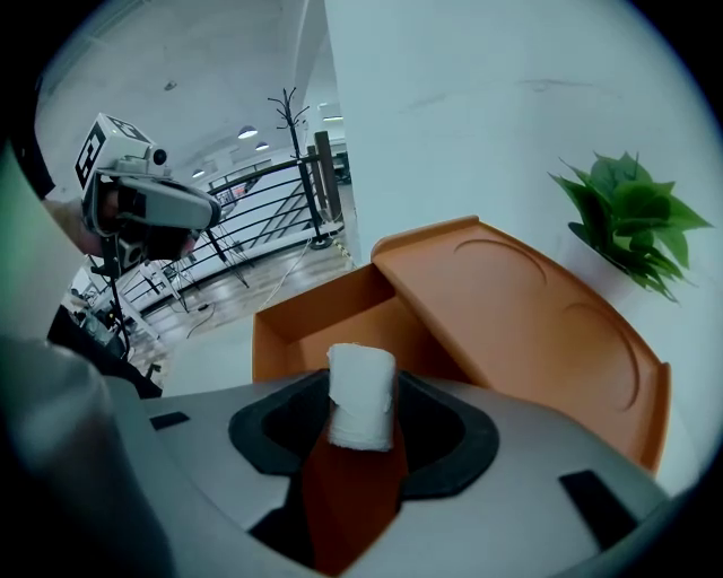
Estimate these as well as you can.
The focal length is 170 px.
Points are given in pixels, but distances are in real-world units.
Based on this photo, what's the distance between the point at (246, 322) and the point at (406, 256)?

8.7 in

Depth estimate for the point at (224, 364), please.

6.2 in

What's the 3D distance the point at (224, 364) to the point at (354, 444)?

7.1 in

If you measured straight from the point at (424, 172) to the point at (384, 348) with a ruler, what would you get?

18.9 in

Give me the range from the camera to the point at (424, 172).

16.0 in

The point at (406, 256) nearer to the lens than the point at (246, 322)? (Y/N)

Y

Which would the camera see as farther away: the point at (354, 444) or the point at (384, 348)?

the point at (384, 348)

